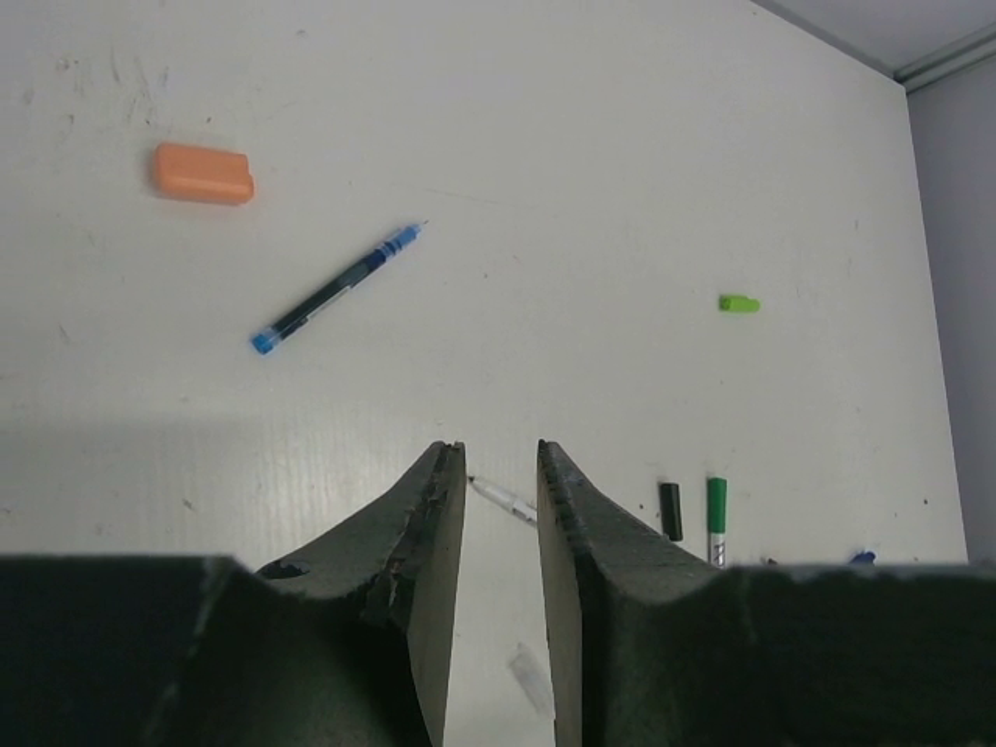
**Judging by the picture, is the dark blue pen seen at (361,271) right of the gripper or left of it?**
left

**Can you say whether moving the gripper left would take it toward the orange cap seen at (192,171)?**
yes

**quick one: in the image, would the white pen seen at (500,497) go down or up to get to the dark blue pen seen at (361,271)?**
up

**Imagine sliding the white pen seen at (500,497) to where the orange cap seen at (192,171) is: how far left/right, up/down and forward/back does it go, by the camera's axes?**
left: 14.2 centimetres, then up: 16.7 centimetres, then back: 8.9 centimetres

